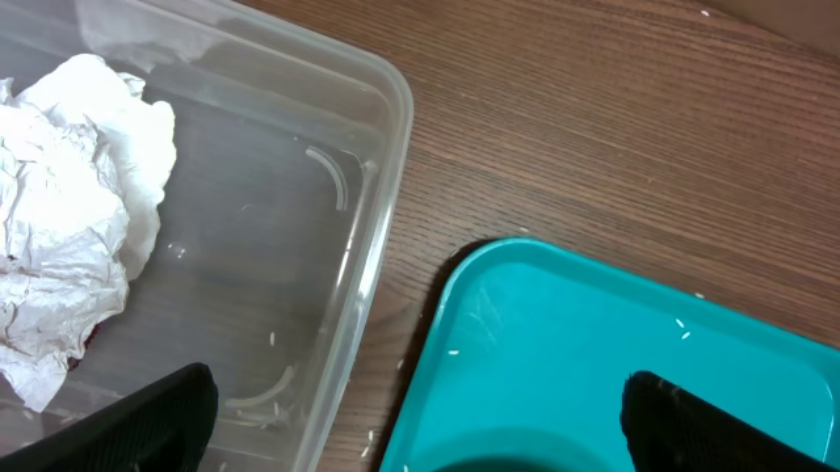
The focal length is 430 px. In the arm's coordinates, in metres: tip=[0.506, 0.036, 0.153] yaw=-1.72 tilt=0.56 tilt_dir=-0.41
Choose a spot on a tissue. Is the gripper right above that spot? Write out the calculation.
Tissue: at (85, 138)
Going straight down, the gripper lands at: (375, 317)
Offset right in the picture ≈ -0.128 m
Offset up in the picture ≈ 0.081 m
Picture right, in the arm's axes = (cos(yaw), sin(yaw)) = (cos(-1.72), sin(-1.72)) = (-0.149, -0.989)
Picture up, in the arm's axes = (-sin(yaw), cos(yaw)) = (0.989, -0.149)
Move = offset right × picture right + offset up × picture up = -0.128 × (-0.149, -0.989) + 0.081 × (0.989, -0.149) = (0.099, 0.115) m
New position = tip + move = (0.506, 0.036) + (0.099, 0.115) = (0.605, 0.151) m
Length of the move = √(0.099² + 0.115²) = 0.152 m
Lined up (within 0.02 m)? 0.152 ≥ 0.02, so no
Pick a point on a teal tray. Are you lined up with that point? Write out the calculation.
Teal tray: at (553, 323)
Going straight down, the gripper lands at: (375, 317)
Offset right in the picture ≈ 0.109 m
Offset up in the picture ≈ -0.003 m
Picture right, in the arm's axes = (cos(yaw), sin(yaw)) = (cos(-1.72), sin(-1.72)) = (-0.149, -0.989)
Picture up, in the arm's axes = (-sin(yaw), cos(yaw)) = (0.989, -0.149)
Move = offset right × picture right + offset up × picture up = 0.109 × (-0.149, -0.989) + (-0.003) × (0.989, -0.149) = (-0.019, -0.107) m
New position = tip + move = (0.506, 0.036) + (-0.019, -0.107) = (0.487, -0.071) m
Length of the move = √((-0.019)² + (-0.107)²) = 0.109 m
Lined up (within 0.02 m)? 0.109 ≥ 0.02, so no
